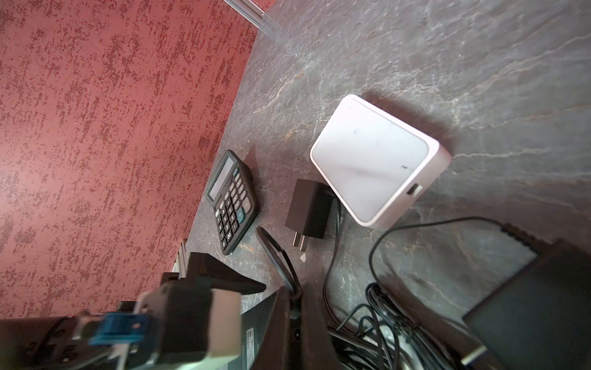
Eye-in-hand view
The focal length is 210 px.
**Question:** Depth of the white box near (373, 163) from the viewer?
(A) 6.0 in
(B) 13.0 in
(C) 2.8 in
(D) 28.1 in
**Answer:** (A) 6.0 in

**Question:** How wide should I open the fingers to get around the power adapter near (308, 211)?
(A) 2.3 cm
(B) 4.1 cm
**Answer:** (B) 4.1 cm

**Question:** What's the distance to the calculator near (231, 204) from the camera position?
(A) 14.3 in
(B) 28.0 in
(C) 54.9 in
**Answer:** (A) 14.3 in

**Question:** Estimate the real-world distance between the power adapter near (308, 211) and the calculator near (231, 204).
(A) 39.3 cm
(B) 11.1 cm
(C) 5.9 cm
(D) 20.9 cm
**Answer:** (D) 20.9 cm

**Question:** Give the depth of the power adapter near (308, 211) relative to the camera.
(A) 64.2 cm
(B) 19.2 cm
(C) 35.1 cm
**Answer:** (B) 19.2 cm

